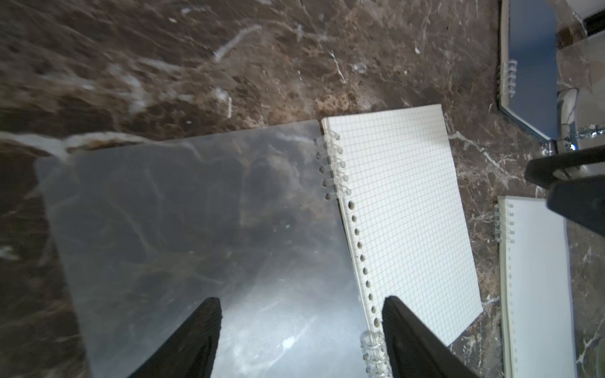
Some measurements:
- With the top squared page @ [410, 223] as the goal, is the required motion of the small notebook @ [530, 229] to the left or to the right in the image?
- Left.
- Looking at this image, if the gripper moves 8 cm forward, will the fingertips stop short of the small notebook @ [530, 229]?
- Yes.
